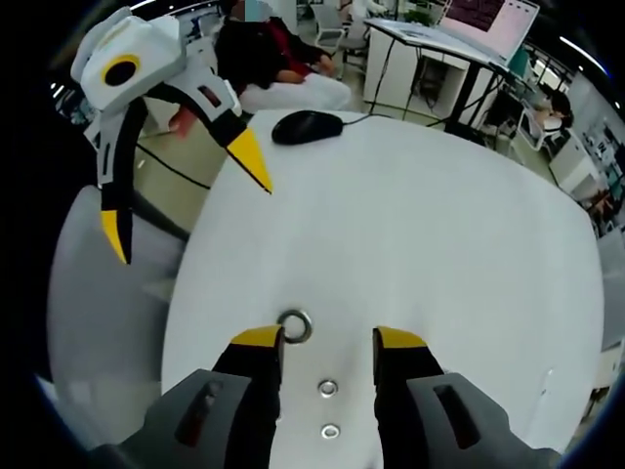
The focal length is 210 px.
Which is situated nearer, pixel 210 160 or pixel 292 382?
pixel 292 382

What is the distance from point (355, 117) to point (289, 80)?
679mm

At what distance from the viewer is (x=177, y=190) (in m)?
1.265

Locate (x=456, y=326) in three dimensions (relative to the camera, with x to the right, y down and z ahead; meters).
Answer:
(0.151, 0.097, 0.179)

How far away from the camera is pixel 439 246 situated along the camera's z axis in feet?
0.714

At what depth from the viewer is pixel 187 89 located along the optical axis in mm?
96

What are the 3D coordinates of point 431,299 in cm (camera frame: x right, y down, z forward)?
(11.9, 6.4, 19.4)

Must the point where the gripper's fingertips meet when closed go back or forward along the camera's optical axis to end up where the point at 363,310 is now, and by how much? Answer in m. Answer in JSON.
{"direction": "forward", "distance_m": 0.068}

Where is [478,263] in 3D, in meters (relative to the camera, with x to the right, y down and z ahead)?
(0.201, 0.030, 0.207)

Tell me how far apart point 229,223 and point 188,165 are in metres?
1.556

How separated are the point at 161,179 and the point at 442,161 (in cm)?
191.4

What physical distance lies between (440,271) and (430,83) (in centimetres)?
241.0

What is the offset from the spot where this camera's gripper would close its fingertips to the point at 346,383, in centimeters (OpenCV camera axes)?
(2.1, 7.6, 3.8)

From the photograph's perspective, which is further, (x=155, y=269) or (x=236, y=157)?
(x=155, y=269)

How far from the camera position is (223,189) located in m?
0.259

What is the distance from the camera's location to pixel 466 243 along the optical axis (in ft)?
0.716

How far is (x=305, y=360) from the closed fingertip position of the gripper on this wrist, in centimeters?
7.5

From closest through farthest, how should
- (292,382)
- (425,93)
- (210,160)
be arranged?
(292,382) < (210,160) < (425,93)

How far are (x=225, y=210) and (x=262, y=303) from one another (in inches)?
5.04

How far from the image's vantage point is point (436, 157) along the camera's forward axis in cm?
27.7

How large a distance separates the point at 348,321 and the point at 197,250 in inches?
7.55

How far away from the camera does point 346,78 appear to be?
5.851ft

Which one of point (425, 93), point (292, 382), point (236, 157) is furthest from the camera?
point (425, 93)

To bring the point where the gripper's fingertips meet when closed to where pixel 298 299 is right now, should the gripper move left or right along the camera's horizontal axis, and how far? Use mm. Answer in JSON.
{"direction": "left", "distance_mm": 26}

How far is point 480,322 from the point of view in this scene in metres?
0.177

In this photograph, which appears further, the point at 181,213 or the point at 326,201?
the point at 181,213

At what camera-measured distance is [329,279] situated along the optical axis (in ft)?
0.678
